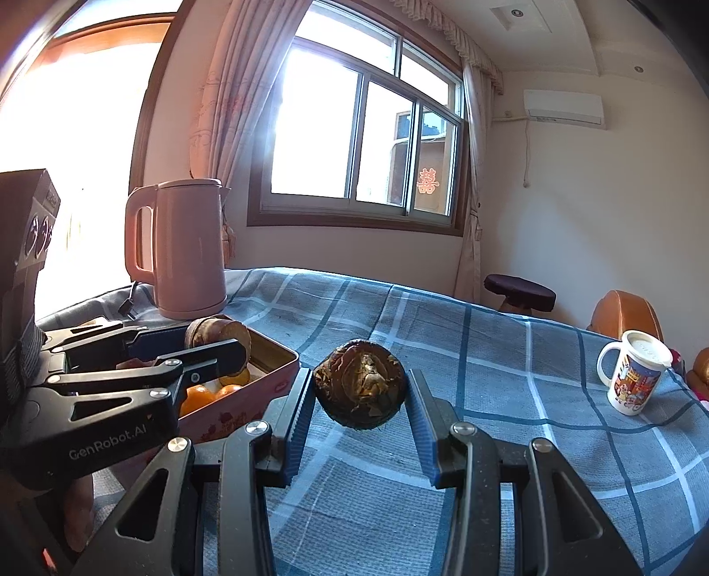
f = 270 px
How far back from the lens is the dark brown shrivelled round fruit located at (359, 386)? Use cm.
10.4 centimetres.
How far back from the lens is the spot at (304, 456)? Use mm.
185 millimetres.
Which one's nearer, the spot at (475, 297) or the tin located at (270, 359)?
The tin located at (270, 359).
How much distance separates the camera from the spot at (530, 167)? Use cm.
185.5 centimetres.
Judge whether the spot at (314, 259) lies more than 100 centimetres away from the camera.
Yes.
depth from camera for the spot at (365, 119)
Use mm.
1358 millimetres.
